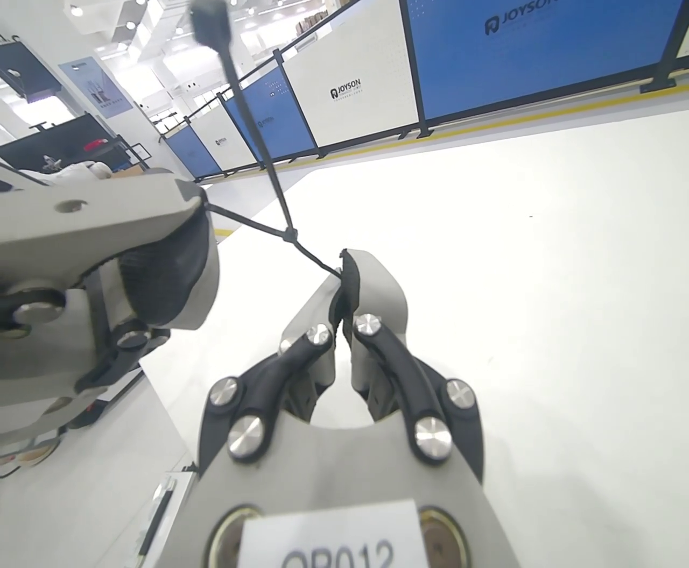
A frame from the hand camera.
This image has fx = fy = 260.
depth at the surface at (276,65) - 2583 mm
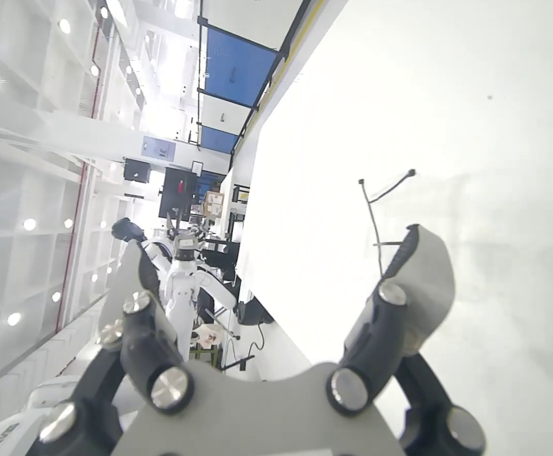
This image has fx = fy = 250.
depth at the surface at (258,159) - 861 mm
